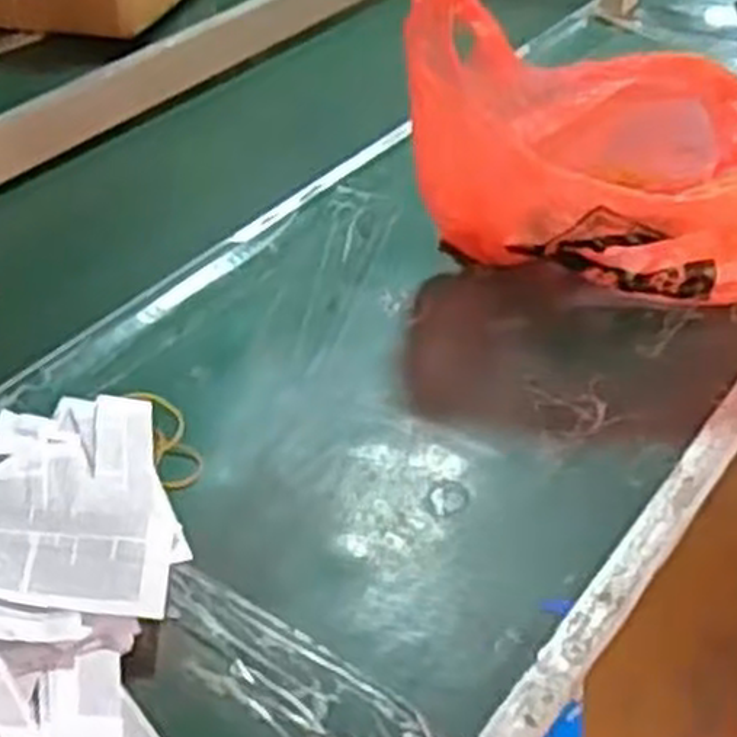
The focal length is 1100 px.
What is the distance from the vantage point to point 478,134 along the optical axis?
745 millimetres

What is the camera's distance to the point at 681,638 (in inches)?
57.60

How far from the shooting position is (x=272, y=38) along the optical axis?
1.17 meters

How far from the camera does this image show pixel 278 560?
62.6 cm

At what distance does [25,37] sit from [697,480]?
3.055 feet

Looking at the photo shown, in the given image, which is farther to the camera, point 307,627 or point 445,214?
point 445,214

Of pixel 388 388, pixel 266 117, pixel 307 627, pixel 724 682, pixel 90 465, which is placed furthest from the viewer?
pixel 724 682

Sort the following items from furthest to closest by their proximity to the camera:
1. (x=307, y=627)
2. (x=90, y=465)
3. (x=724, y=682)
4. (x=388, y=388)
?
(x=724, y=682), (x=388, y=388), (x=90, y=465), (x=307, y=627)

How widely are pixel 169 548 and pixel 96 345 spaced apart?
220 mm

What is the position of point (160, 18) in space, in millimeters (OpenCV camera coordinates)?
(-250, -422, 1284)

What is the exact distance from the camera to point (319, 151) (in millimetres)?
1155

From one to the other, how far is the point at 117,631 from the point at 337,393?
246 mm

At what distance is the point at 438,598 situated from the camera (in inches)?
23.66

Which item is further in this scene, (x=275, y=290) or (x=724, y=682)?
(x=724, y=682)

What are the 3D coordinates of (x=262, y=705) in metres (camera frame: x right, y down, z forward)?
(-0.053, 0.166, 0.548)

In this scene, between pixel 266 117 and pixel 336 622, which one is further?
pixel 266 117

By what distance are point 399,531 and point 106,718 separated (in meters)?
0.20

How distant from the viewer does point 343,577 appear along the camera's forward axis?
24.22 inches

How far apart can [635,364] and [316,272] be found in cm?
25.0

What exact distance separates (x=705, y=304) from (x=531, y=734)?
0.39 meters

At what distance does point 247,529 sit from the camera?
64.3 centimetres

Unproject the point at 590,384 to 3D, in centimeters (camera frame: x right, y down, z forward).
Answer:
(14.7, 1.0, 75.2)

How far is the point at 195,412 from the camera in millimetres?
723
